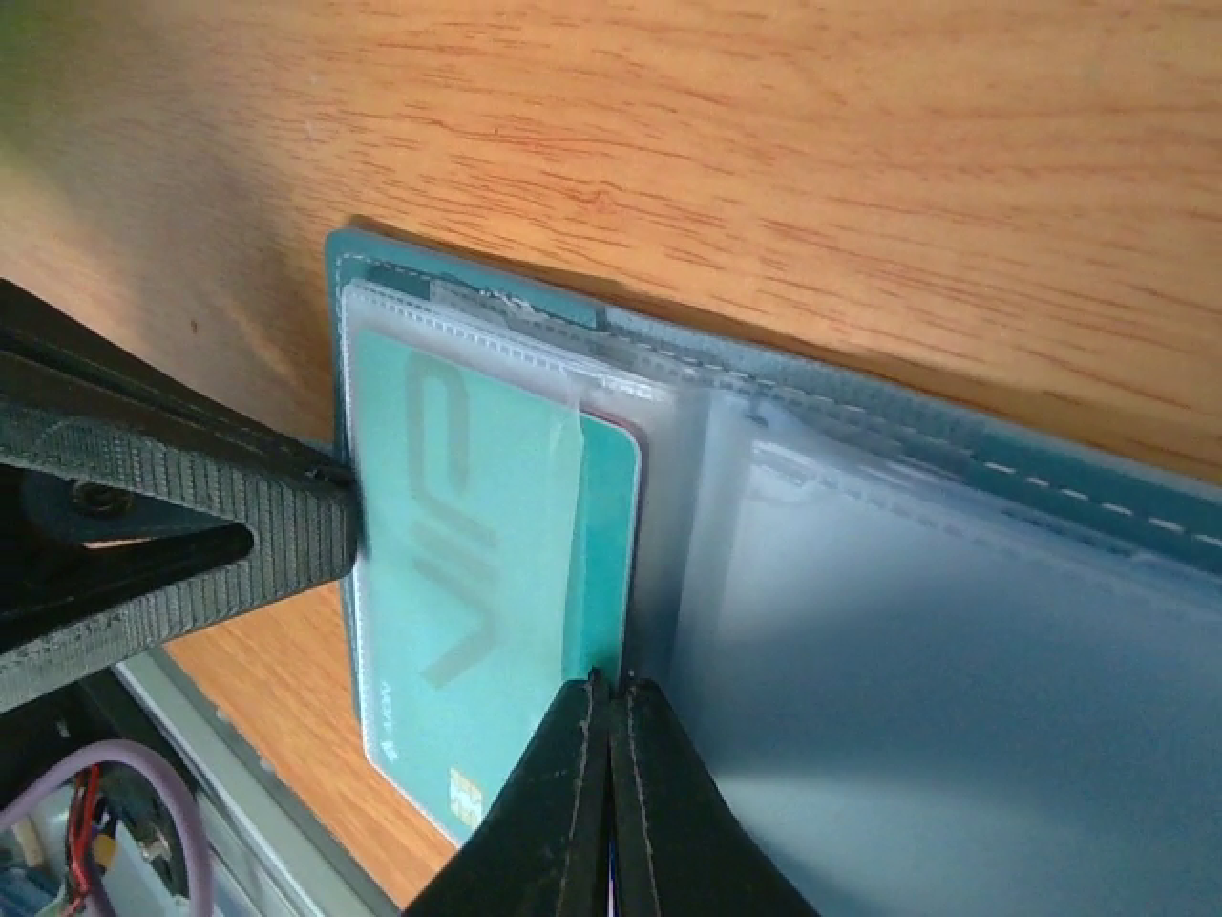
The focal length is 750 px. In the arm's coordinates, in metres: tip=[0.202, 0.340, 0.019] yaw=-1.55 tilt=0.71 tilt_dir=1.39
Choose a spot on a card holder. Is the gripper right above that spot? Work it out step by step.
Card holder: at (923, 619)
Where the gripper would land: (659, 681)
Offset right in the image: about 0.036 m
Offset up in the image: about 0.028 m
Image right, in the arm's axes = (cos(yaw), sin(yaw)) = (cos(-1.55), sin(-1.55)) = (0.021, -1.000)
Image up, in the arm's axes = (-sin(yaw), cos(yaw)) = (1.000, 0.021)
Move = offset right * image right + offset up * image up = 0.036 * (0.021, -1.000) + 0.028 * (1.000, 0.021) = (0.029, -0.035) m
New position = tip + move = (0.202, 0.340) + (0.029, -0.035) = (0.231, 0.305) m
Distance to move = sqrt(0.029^2 + (-0.035)^2) = 0.045 m
Lined up (within 0.02 m)? 0.045 >= 0.02, so no
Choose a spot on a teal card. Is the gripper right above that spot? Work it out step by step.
Teal card: at (499, 491)
Where the gripper would land: (659, 681)
Offset right in the image: about -0.017 m
Offset up in the image: about 0.027 m
Image right, in the arm's axes = (cos(yaw), sin(yaw)) = (cos(-1.55), sin(-1.55)) = (0.021, -1.000)
Image up, in the arm's axes = (-sin(yaw), cos(yaw)) = (1.000, 0.021)
Move = offset right * image right + offset up * image up = -0.017 * (0.021, -1.000) + 0.027 * (1.000, 0.021) = (0.027, 0.018) m
New position = tip + move = (0.202, 0.340) + (0.027, 0.018) = (0.229, 0.358) m
Distance to move = sqrt(0.027^2 + 0.018^2) = 0.032 m
Lined up (within 0.02 m)? 0.032 >= 0.02, so no
